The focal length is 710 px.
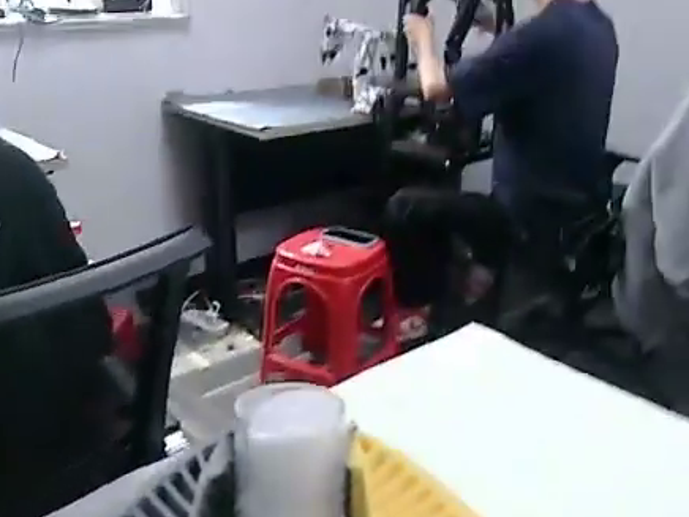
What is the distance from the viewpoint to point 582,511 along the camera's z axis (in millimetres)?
563

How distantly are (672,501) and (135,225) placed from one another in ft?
6.71

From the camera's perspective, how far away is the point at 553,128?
5.707 ft

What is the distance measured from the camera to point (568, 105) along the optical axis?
1711 mm

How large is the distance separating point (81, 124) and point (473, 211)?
47.29 inches

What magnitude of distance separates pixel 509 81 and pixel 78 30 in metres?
1.25

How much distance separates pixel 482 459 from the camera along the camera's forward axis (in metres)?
0.61

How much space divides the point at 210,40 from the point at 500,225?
115.1cm

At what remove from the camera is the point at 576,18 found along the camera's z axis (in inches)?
64.74

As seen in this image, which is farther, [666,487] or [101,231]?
[101,231]

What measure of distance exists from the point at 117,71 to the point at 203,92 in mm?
302

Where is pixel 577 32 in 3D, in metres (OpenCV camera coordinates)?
(0.515, -0.499, 1.644)

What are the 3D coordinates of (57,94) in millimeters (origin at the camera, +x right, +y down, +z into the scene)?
(-845, -483, 2100)

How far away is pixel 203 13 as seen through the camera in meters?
2.33

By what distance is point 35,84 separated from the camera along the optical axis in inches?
80.97

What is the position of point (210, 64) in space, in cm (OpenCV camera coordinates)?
(-44.3, -64.2, 238.5)

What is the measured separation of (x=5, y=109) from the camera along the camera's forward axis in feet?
6.65

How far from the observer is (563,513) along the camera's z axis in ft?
1.85

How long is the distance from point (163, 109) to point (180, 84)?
100 millimetres
